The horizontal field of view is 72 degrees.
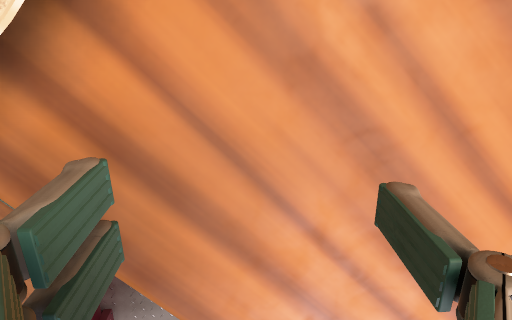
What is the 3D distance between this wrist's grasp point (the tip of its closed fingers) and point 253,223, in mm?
100

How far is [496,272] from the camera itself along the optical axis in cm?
8.6

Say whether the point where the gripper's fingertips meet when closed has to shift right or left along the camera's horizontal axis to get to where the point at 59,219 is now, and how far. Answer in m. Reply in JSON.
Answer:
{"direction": "left", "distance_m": 0.050}

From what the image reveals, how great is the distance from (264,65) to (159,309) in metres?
1.095

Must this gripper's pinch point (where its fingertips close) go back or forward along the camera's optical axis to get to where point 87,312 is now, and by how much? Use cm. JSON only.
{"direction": "back", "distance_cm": 2.0}

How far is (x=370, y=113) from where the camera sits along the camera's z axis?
8.22 inches

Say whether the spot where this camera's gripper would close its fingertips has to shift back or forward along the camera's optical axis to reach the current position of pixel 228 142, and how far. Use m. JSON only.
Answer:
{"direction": "forward", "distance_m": 0.079}

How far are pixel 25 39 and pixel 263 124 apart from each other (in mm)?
134

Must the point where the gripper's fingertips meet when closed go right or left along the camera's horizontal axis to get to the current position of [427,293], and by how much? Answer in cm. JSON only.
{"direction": "right", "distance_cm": 5.2}

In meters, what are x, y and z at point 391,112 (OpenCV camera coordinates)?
(0.080, -0.028, 0.209)

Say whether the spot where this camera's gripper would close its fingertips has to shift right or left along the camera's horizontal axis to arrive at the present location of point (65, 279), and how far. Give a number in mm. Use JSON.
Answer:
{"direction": "left", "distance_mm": 54}

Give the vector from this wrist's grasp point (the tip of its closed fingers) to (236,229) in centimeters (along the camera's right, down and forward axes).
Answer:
(-1.0, 2.4, 9.9)

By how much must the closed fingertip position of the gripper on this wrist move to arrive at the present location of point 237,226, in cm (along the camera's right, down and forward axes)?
(-0.9, 2.2, 9.8)

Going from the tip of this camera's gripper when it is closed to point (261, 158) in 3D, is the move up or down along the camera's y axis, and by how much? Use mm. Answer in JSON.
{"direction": "up", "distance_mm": 22}

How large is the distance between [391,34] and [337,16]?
0.105 ft

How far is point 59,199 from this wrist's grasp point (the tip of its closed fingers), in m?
0.062

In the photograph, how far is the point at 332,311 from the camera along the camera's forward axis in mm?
257

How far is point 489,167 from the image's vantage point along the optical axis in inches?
8.85

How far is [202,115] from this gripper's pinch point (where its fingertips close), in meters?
0.091

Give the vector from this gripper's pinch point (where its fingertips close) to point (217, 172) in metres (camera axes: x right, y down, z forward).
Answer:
(-0.021, -0.014, 0.085)
